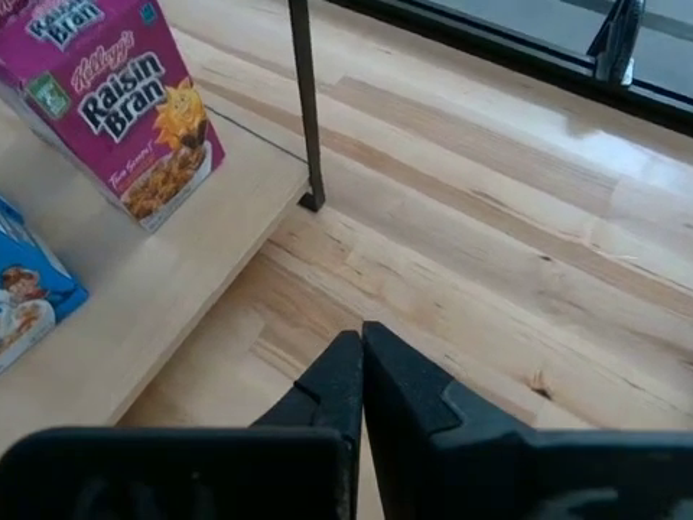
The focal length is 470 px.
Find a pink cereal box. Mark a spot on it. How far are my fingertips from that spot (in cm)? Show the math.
Where the fingertips would meet: pixel (360, 342), depth ≈ 10.9 cm
Pink cereal box: pixel (83, 65), depth ≈ 19.9 cm
Forward = object depth - fingertip depth = 19.9 - 10.9 = 9.0 cm
Right of the fingertips ≈ -10.9 cm
Down from the fingertips ≈ -10.2 cm
Total distance = √(forward² + right² + down²) = √(9.0² + (-10.9)² + (-10.2)²) = 17.4 cm
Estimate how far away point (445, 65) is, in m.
0.392
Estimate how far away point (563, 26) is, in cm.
38.5
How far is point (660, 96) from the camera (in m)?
0.346
